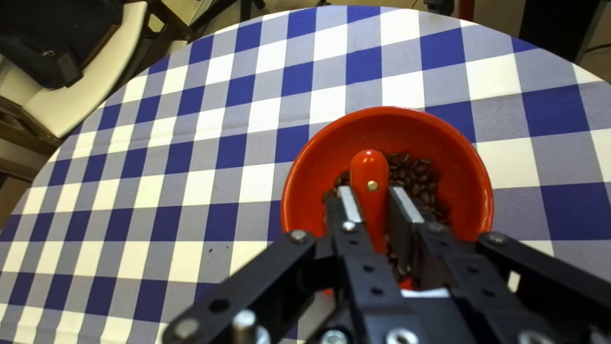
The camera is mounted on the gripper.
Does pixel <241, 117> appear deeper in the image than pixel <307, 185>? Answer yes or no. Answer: yes
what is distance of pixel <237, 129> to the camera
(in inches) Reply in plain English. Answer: The camera is separated from pixel <237, 129> by 17.0 inches.
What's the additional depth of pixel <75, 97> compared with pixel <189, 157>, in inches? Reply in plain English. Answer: The distance from the camera to pixel <75, 97> exceeds that to pixel <189, 157> by 19.2 inches.
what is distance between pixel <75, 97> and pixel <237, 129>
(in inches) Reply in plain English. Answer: Measured point to point, pixel <75, 97> and pixel <237, 129> are 29.4 inches apart.
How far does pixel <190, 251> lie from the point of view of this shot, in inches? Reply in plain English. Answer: The z-distance from the camera to pixel <190, 251> is 15.6 inches.
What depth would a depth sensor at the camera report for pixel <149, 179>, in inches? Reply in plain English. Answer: The camera sees pixel <149, 179> at a depth of 18.2 inches.
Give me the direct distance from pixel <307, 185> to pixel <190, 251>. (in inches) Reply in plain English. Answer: Measured point to point, pixel <307, 185> and pixel <190, 251> are 6.6 inches apart.
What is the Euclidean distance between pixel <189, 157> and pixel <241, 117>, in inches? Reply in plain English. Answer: A string stretched from pixel <189, 157> to pixel <241, 117> would measure 3.4 inches.
